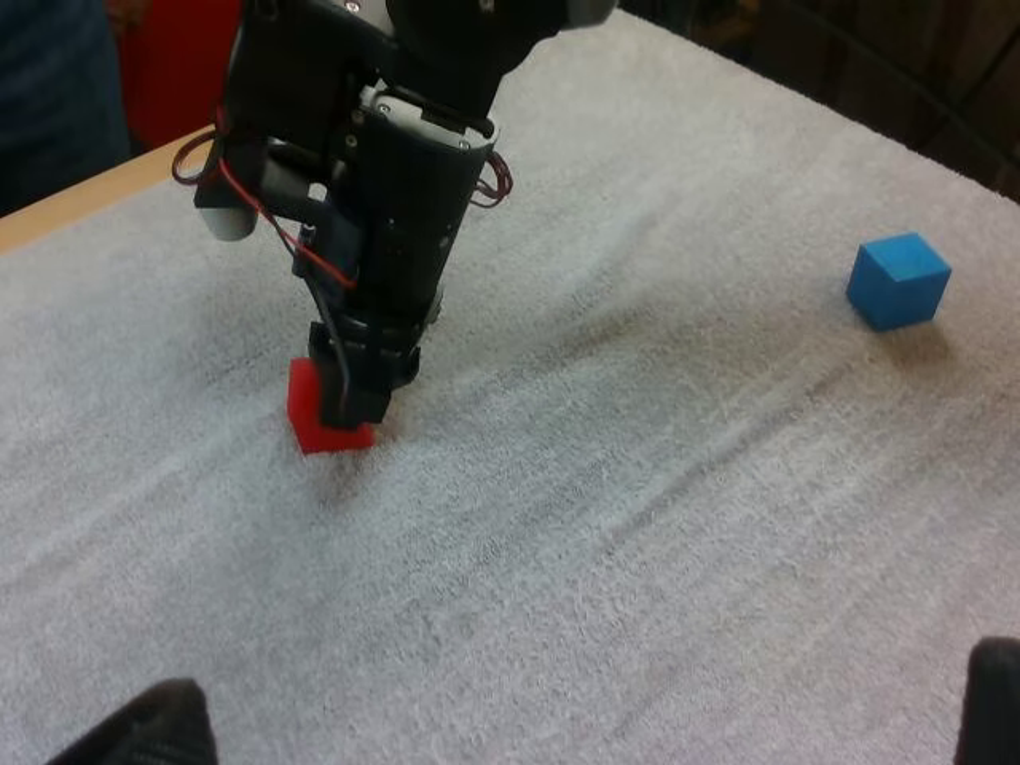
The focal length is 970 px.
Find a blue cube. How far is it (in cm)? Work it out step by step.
Pixel: (901, 278)
Edge pixels: (888, 239), (910, 324)
Size in pixels = sqrt((910 - 888)^2 + (324 - 239)^2) = 88 px
True size ≈ 5.3 cm
Depth = focal length * true size / size in pixels = 970 * 5.3 / 88 = 58.4 cm
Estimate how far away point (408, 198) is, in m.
0.399
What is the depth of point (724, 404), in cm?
55.5
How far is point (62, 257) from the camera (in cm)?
65.5
